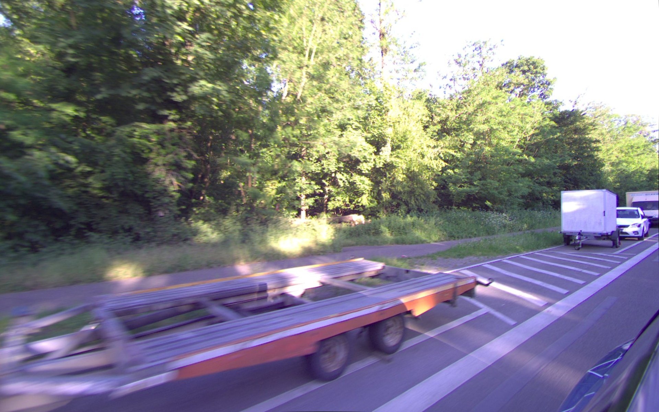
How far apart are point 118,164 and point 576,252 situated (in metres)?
14.0

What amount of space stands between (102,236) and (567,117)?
41.2 m

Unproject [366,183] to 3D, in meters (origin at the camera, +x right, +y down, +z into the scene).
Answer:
(2.37, -1.01, 19.60)

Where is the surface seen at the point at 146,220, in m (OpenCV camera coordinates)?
(-5.50, 0.55, 10.50)

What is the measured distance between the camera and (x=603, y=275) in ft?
24.1

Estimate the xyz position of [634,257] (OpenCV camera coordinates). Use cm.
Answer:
(885, 153, 974)

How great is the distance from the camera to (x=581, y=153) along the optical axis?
32.8 metres

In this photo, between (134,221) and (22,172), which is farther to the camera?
(134,221)

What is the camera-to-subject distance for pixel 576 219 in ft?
42.0

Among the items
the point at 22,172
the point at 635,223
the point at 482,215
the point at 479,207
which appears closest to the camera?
the point at 22,172

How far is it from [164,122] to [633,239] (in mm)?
19481

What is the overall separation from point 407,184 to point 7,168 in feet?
55.4

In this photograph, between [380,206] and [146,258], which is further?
[380,206]

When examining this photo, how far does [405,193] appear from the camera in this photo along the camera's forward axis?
19473 millimetres

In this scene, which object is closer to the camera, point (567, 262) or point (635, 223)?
point (567, 262)

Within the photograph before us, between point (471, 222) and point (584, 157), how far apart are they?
2240cm

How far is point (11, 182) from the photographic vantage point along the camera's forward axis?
7.38m

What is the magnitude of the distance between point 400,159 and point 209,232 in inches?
460

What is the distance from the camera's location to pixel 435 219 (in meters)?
16.8

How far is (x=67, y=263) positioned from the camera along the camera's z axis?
23.1ft

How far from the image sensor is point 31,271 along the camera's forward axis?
6481 mm

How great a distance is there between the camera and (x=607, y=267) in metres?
8.29

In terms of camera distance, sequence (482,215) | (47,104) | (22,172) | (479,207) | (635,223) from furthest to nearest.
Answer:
(479,207) → (482,215) → (635,223) → (47,104) → (22,172)
